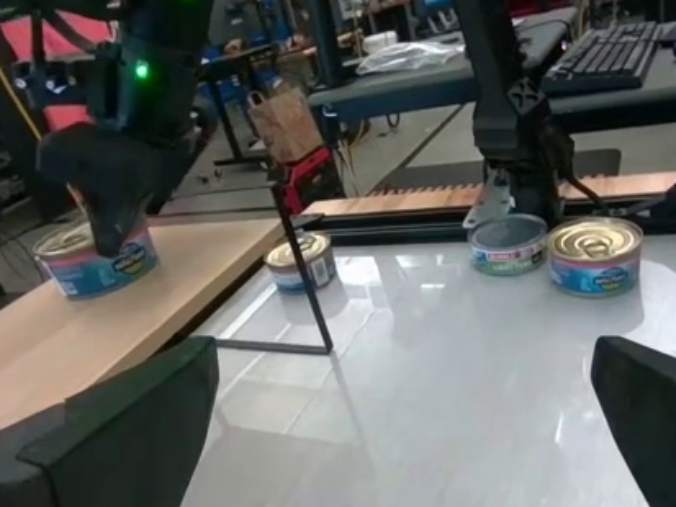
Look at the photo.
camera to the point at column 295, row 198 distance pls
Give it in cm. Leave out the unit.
307.2

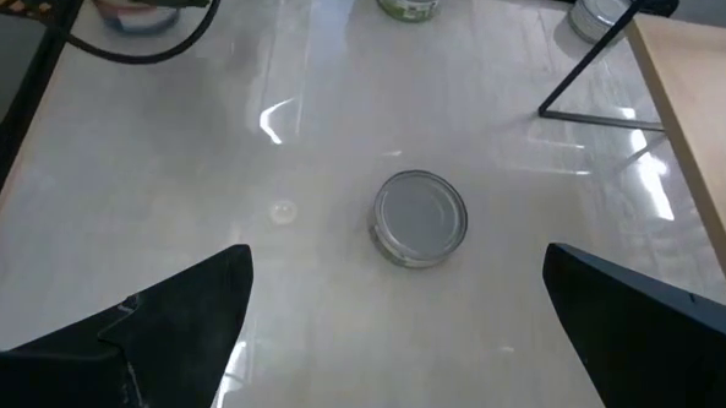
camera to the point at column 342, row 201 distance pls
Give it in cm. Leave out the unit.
37.8

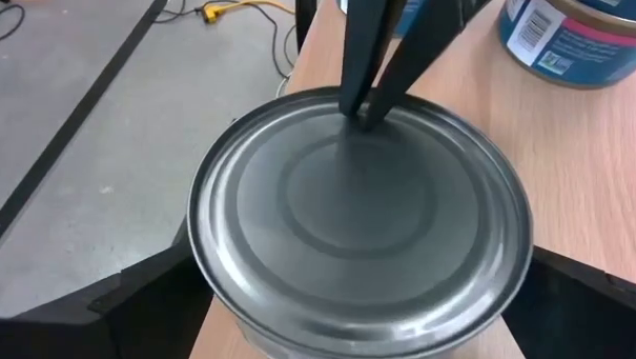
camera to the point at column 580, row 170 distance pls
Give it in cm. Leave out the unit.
16.0

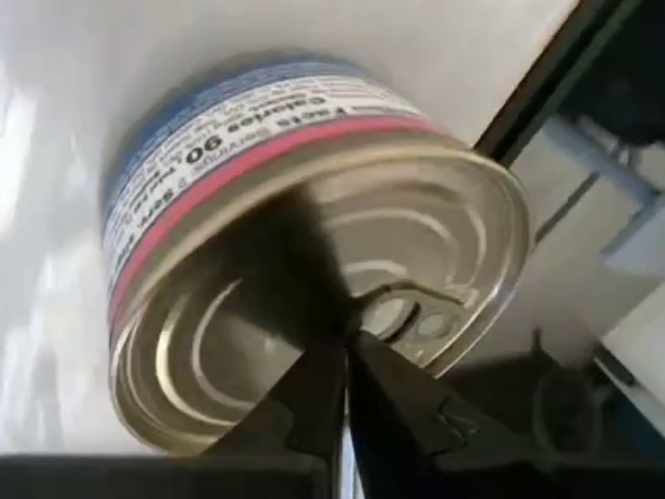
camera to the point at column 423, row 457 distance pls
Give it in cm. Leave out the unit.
5.9

